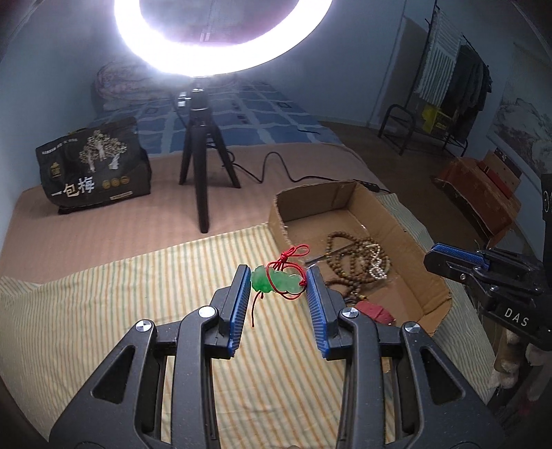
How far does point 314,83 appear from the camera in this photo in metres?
1.46

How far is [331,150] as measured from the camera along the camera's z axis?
56.4cm

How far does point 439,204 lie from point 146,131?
5.356 feet

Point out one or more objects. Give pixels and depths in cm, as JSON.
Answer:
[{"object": "striped cloth", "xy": [121, 297], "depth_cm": 20.5}, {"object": "cardboard box", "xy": [383, 213], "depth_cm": 31.2}]

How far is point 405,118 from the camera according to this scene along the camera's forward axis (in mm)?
1772

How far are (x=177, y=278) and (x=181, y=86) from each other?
3.050 feet

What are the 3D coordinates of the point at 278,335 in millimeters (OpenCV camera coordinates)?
(3, 133, 216)

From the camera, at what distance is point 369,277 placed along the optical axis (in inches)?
10.70

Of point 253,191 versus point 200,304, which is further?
point 253,191

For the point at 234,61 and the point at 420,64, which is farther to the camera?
the point at 420,64

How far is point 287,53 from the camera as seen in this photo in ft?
4.00

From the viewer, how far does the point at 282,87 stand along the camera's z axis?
4.681ft

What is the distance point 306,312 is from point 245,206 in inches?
7.95

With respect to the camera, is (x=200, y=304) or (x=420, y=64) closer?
(x=200, y=304)

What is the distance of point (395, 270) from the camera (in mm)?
297

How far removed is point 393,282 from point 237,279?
0.27 metres

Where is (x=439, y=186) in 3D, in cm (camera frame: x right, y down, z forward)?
(126.6, -24.6, 128.7)

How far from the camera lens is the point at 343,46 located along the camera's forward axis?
1237mm
